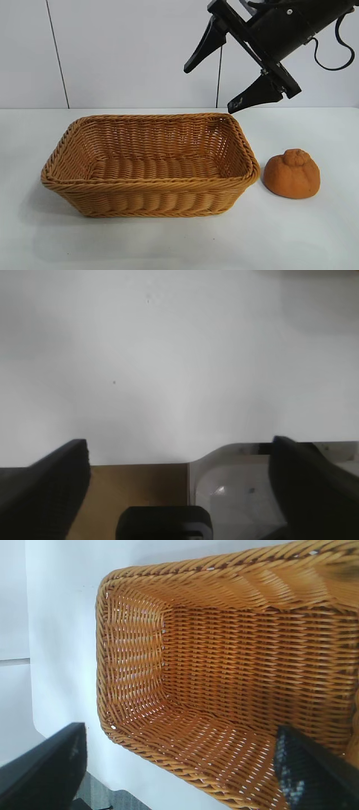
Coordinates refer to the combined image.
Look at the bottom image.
Relative to the camera, the basket at pixel (x=129, y=607) is deeper than the point at (x=209, y=579) by 10.3 centimeters.
Relative to the camera, the point at (x=33, y=641) is deeper than the point at (x=154, y=555) by 28.4 centimeters.
Relative to the camera, the point at (x=75, y=601) is deeper than the point at (x=296, y=636) by 24.8 centimeters.
Depth-wise, the point at (x=81, y=707) exceeds the point at (x=256, y=760) by 28.8 centimeters.
The vector from the basket at pixel (x=129, y=607) to the point at (x=296, y=636) has a length of 18.4 centimeters.
